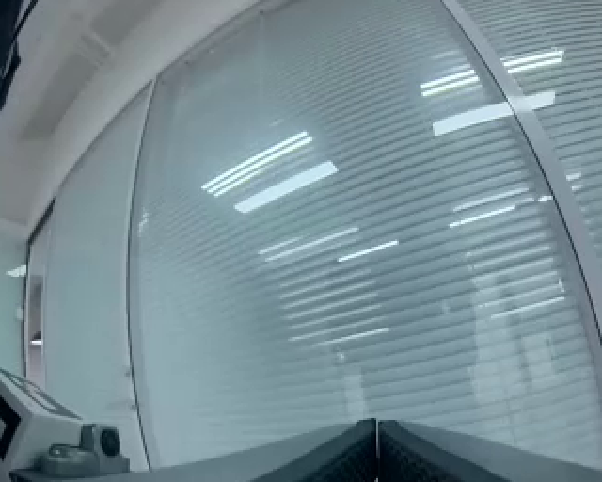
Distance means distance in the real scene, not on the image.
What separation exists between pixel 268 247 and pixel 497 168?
0.461 metres

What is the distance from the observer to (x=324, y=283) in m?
0.512

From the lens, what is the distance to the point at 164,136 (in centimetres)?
97.1

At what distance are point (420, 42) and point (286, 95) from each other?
34.2cm

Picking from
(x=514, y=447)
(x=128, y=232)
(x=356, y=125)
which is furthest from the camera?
(x=128, y=232)

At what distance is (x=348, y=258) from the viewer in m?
0.499

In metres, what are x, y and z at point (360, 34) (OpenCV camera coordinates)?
(0.122, -0.532, 0.653)

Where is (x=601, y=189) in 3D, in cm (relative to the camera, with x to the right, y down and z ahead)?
(46.0, -10.5, 29.3)

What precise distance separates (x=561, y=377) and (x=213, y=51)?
1.362 m

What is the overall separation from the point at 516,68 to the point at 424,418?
67.4 cm

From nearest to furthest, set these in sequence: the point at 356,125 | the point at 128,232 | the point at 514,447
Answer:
the point at 514,447
the point at 356,125
the point at 128,232

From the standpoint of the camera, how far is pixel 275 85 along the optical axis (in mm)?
747

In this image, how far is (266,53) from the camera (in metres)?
0.824

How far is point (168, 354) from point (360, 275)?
53.8 centimetres

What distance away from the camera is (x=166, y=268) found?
766mm

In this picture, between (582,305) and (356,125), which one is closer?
(582,305)

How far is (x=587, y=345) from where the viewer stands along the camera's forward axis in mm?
254

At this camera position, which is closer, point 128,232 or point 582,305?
point 582,305

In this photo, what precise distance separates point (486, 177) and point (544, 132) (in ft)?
0.461

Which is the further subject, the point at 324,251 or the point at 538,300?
the point at 324,251

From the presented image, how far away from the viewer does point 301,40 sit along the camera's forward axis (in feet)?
2.496

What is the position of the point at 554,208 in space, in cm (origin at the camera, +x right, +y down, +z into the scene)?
(38.5, -6.6, 33.2)

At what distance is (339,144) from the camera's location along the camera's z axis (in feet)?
1.902
